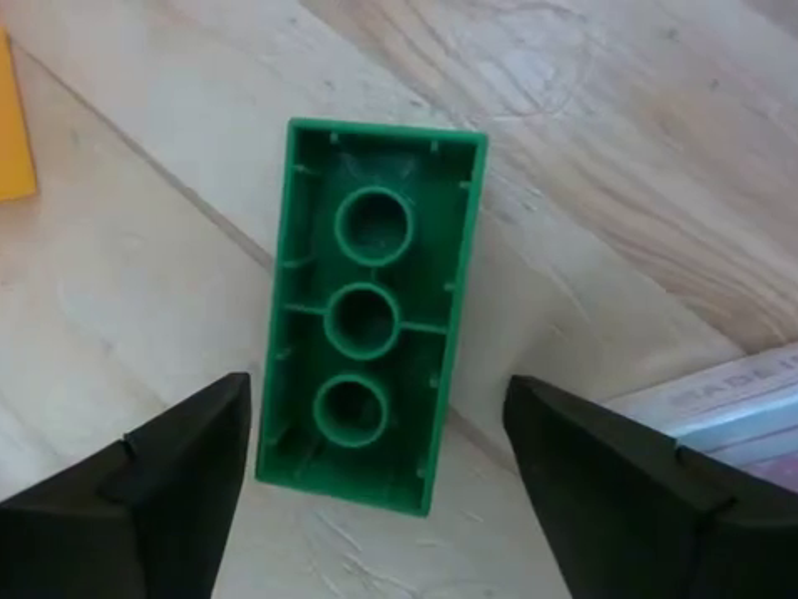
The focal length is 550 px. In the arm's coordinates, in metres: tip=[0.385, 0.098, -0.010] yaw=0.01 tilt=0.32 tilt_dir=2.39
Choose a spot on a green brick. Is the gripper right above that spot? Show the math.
Green brick: at (370, 310)
Spot straight below the gripper: (384, 395)
Error right in the picture ≈ -0.001 m
Error up in the picture ≈ 0.019 m
Picture right, in the arm's axes = (cos(yaw), sin(yaw)) = (cos(0.01), sin(0.01)) = (1.000, 0.010)
Picture up, in the arm's axes = (-sin(yaw), cos(yaw)) = (-0.010, 1.000)
Move = error right × picture right + error up × picture up = -0.001 × (1.000, 0.010) + 0.019 × (-0.010, 1.000) = (-0.001, 0.019) m
Goal = tip + move = (0.385, 0.098) + (-0.001, 0.019) = (0.384, 0.117) m
Distance to move = √((-0.001)² + 0.019²) = 0.019 m
Lined up (within 0.02 m)? 0.019 < 0.02, so yes
